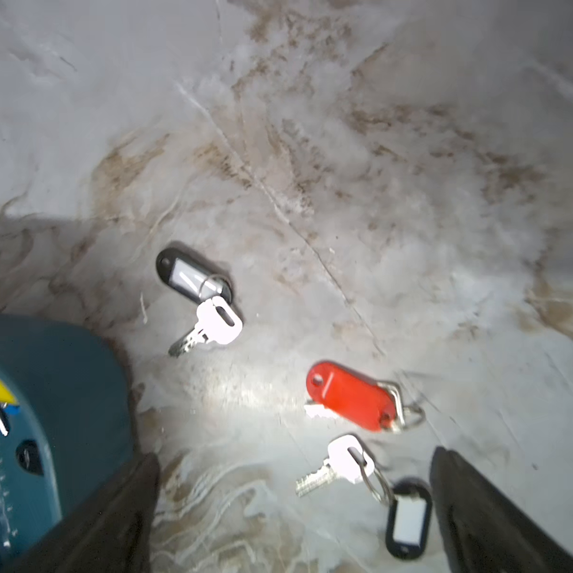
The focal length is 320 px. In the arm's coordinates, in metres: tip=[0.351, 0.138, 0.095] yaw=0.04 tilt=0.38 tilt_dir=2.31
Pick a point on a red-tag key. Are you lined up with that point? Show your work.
Red-tag key: pixel (352, 395)
Spot straight below the gripper: (337, 359)
Gap right in the picture ≈ 0.009 m
Gap up in the picture ≈ -0.016 m
Picture right, in the arm's axes = (cos(yaw), sin(yaw)) = (cos(0.04), sin(0.04)) = (0.999, 0.040)
Picture up, in the arm's axes = (-sin(yaw), cos(yaw)) = (-0.040, 0.999)
Move = gap right * picture right + gap up * picture up = 0.009 * (0.999, 0.040) + (-0.016) * (-0.040, 0.999) = (0.010, -0.016) m
Goal = tip + move = (0.351, 0.138) + (0.010, -0.016) = (0.361, 0.122) m
Length of the move = sqrt(0.010^2 + (-0.016)^2) = 0.019 m
Lined up (within 0.02 m)? 0.019 < 0.02, so yes
